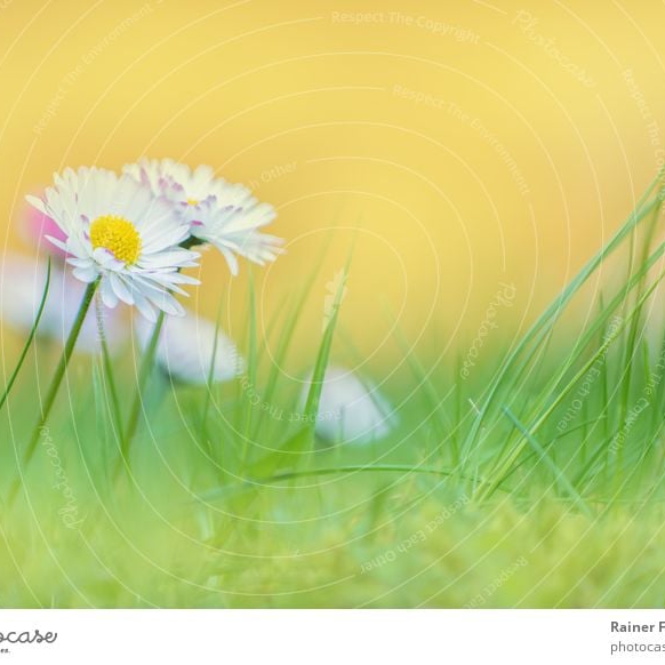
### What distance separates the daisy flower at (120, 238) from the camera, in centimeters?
roughly 18.7 cm

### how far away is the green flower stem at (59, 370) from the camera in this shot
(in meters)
roughly 0.193 m

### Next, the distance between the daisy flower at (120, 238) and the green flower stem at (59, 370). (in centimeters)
roughly 2.1 cm

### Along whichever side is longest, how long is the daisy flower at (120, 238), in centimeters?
roughly 2.4 cm

